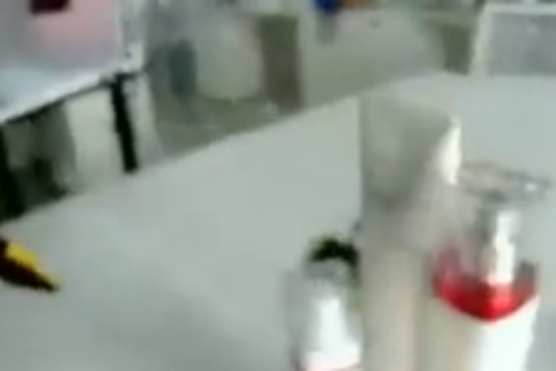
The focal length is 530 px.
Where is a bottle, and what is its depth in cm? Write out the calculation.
Position in the image: (327, 340)
Endpoints: (295, 369), (362, 369)
Apparent size = 362 - 295 = 67 px
Actual size: about 2.9 cm
Depth = focal length * actual size / apparent size = 530 * 2.9 / 67 = 22.9 cm
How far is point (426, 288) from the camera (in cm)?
20.4
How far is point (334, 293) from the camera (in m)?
0.207
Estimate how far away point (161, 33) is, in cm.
416.3
